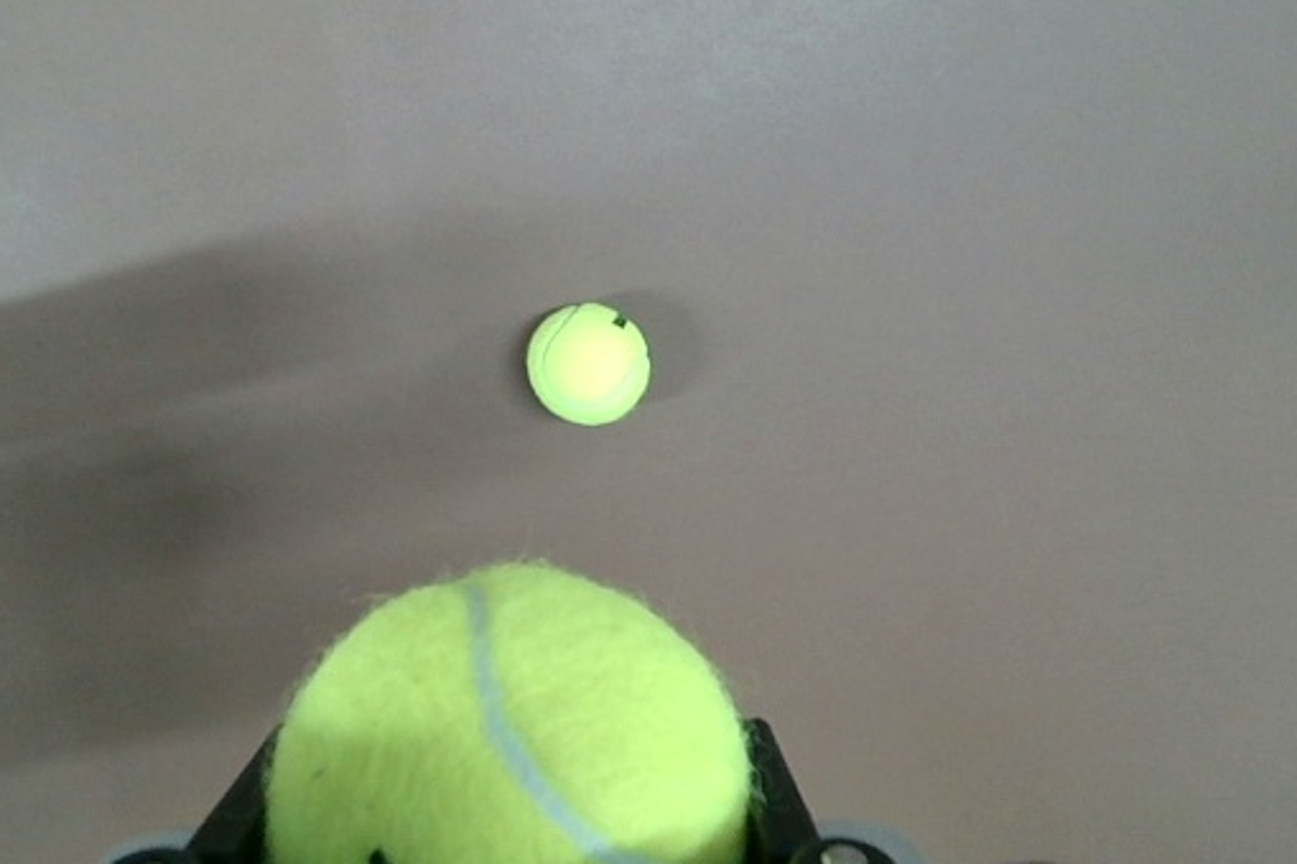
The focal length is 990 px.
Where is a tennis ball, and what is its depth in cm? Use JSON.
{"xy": [510, 778], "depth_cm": 10.8}
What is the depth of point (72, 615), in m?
0.62
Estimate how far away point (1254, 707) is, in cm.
66.2
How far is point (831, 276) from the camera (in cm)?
57.6
